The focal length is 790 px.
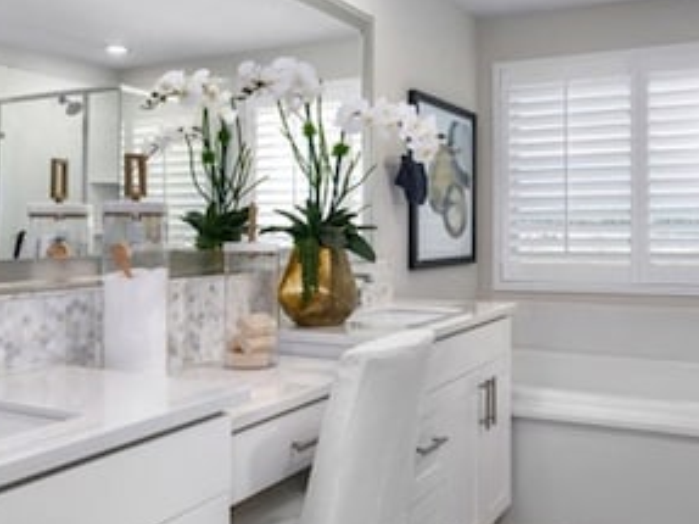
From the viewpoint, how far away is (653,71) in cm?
382

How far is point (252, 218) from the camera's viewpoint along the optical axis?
2.28 m

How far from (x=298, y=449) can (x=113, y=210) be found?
73 cm

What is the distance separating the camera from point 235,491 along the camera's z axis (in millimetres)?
1423

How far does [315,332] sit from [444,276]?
171cm

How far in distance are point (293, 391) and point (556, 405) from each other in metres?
1.67

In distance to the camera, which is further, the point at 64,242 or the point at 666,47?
the point at 666,47

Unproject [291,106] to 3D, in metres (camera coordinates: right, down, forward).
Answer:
(-0.17, -0.46, 2.40)

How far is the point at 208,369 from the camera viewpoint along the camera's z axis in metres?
1.93

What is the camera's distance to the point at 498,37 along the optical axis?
421cm

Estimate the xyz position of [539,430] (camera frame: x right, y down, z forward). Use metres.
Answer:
(0.73, 0.65, 2.98)

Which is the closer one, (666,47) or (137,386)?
(137,386)

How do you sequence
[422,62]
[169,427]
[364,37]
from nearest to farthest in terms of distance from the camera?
[169,427] < [364,37] < [422,62]

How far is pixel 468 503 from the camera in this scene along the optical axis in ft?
8.24

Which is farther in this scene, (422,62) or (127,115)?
(422,62)

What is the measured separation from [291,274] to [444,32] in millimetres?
1971

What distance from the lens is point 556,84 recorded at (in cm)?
405

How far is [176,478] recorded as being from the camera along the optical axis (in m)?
1.20

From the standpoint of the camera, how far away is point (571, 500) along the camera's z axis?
291cm

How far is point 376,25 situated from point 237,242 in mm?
1267

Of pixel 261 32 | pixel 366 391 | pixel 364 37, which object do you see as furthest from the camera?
pixel 364 37

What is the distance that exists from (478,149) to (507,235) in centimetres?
48

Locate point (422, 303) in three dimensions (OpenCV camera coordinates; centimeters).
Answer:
(28, 16, 304)
